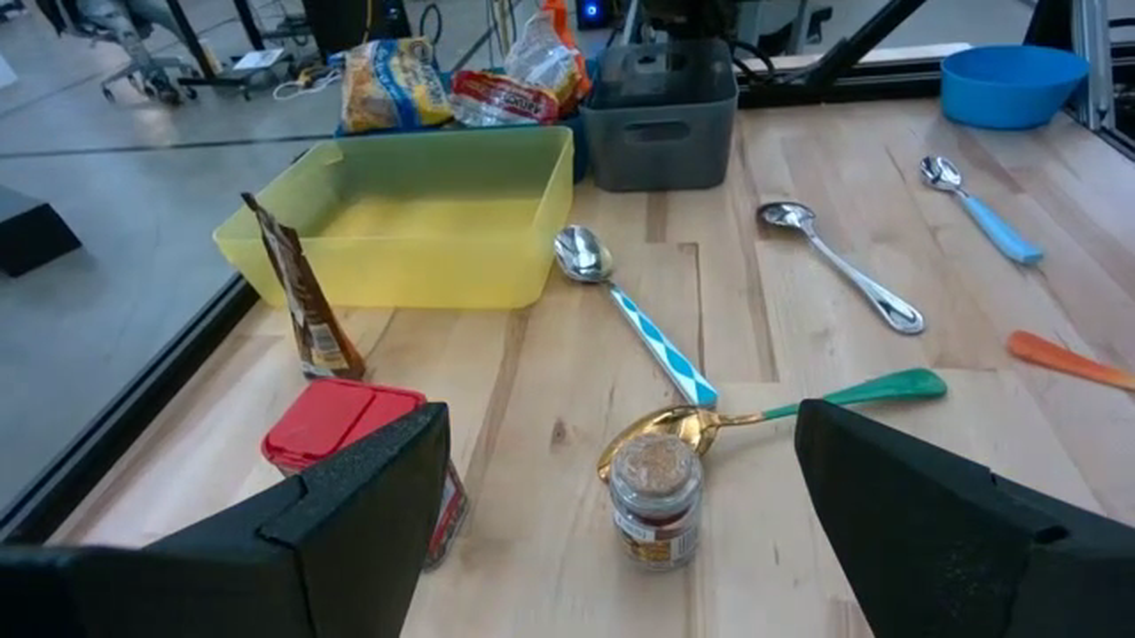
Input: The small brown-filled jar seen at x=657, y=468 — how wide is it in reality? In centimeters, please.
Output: 3.6 cm.
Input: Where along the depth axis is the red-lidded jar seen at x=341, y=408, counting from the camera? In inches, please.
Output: 9.9 in.
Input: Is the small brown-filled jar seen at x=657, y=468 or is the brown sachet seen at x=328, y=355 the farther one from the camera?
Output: The brown sachet.
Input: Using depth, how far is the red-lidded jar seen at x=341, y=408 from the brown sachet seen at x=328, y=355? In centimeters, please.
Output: 12.0 cm.
